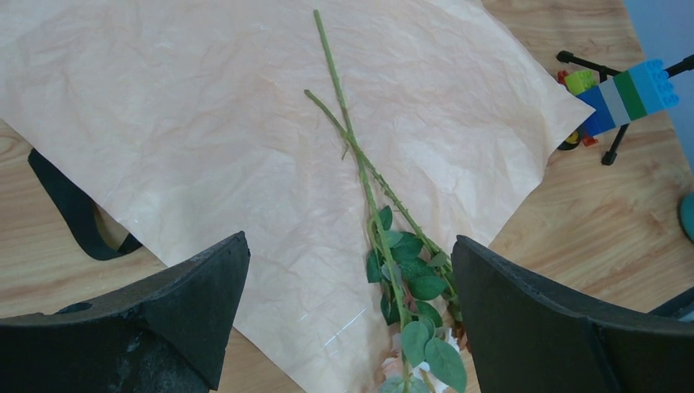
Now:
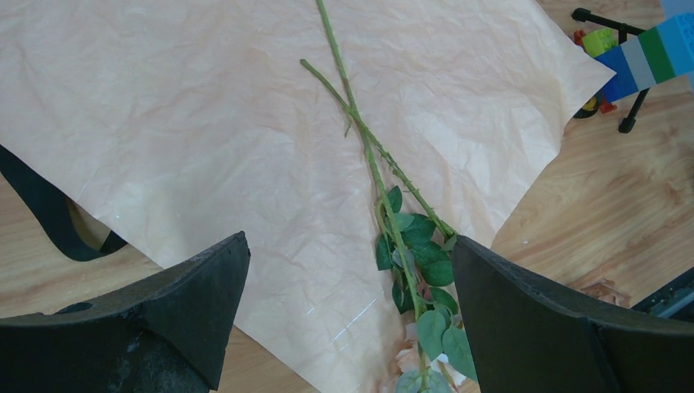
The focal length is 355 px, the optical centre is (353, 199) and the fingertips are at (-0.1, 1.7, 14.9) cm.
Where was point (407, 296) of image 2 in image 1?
[393, 308]
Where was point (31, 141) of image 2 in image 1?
[67, 153]
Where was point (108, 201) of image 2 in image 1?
[129, 207]
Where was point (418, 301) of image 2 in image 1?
[404, 313]
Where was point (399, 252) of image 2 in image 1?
[388, 266]
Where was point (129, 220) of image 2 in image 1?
[146, 225]
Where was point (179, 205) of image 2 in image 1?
[190, 214]
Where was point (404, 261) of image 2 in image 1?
[392, 275]
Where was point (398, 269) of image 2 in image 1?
[387, 283]
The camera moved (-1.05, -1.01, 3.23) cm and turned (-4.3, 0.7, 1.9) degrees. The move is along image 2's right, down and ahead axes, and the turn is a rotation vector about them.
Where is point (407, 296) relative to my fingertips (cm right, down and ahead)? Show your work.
In image 1: (393, 308)
Lens distortion: small
Without the rotation = (393, 308) rotated by (4.3, -0.7, -1.9) degrees = (391, 278)
Disparity in y = 278 - 296 = -18 px
Pixels from centre = 278 - 199 = 79 px
Depth = (focal length × move down - pixels from centre × move ahead) / disparity = (355 × (-1.01) - 79 × 3.23) / (-18) = (-358.55 - 255.17) / (-18) = -613.72 / (-18) = 34.1 cm
Right of the camera = (x - centre x) × depth / focal length = (407 - 353) × 34.1 / 355 = 5.2 cm
Down from the camera = (y - centre y) × depth / focal length = (296 - 199) × 34.1 / 355 = 9.3 cm
Offset = (right, down, depth) - fingertips = (5.2, 9.3, 34.1) - (-0.1, 1.7, 14.9) = (5.3, 7.6, 19.2) cm
If I closed now, would that point be between the fingertips? no
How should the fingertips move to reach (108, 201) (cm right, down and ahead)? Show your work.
In image 1: (129, 207)
Lens distortion: small
Without the rotation = (129, 207) rotated by (4.3, -0.7, -1.9) degrees = (123, 188)
Disparity in x = 123 - 108 = 15 px
Pixels from centre = 123 - 353 = -230 px
Depth = (focal length × move right - pixels from centre × move ahead) / disparity = (355 × (-1.05) - (-230) × 3.23) / 15 = (-372.75 - (-742.9)) / 15 = 370.15 / 15 = 24.7 cm
Right of the camera ≈ -17.3 cm
Down from the camera ≈ 0.1 cm
Offset = (right, down, depth) - fingertips = (-17.3, 0.1, 24.7) - (-0.1, 1.7, 14.9) = (-17.2, -1.6, 9.8) cm
If I closed now, would that point be between the fingertips? no
